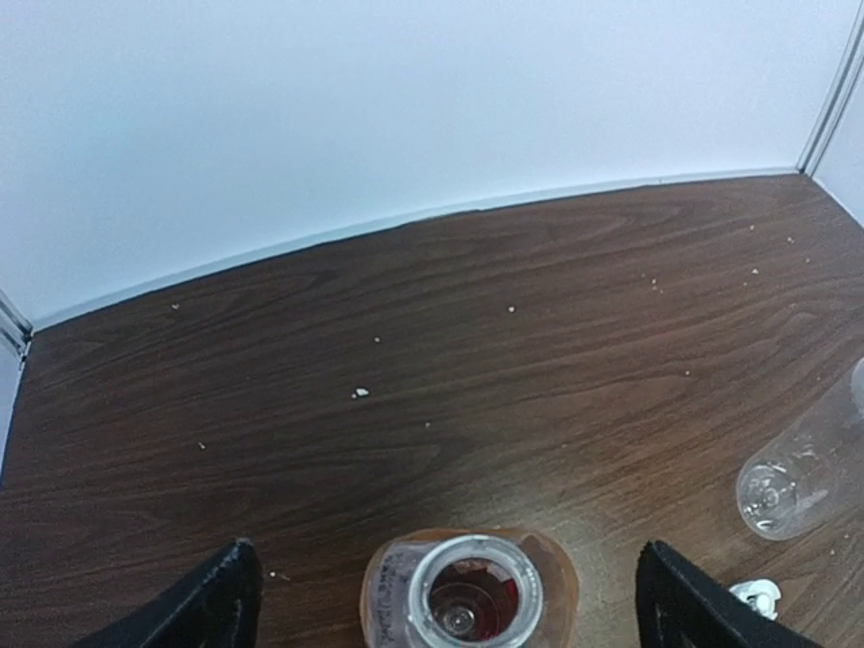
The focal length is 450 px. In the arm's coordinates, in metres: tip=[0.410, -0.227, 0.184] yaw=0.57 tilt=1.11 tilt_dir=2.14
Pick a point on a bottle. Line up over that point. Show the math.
Bottle: at (442, 587)
Spot straight below the gripper: (449, 572)
Error right in the picture ≈ -0.001 m
Error up in the picture ≈ -0.004 m
Picture right, in the arm's axes = (cos(yaw), sin(yaw)) = (cos(0.57), sin(0.57)) = (0.842, 0.540)
Picture up, in the arm's axes = (-sin(yaw), cos(yaw)) = (-0.540, 0.842)
Move = error right × picture right + error up × picture up = -0.001 × (0.842, 0.540) + (-0.004) × (-0.540, 0.842) = (0.001, -0.004) m
Target = tip + move = (0.410, -0.227) + (0.001, -0.004) = (0.411, -0.231) m
Distance to move = √(0.001² + (-0.004)²) = 0.004 m
Lined up before the move (within 0.02 m)? 0.004 < 0.02, so yes
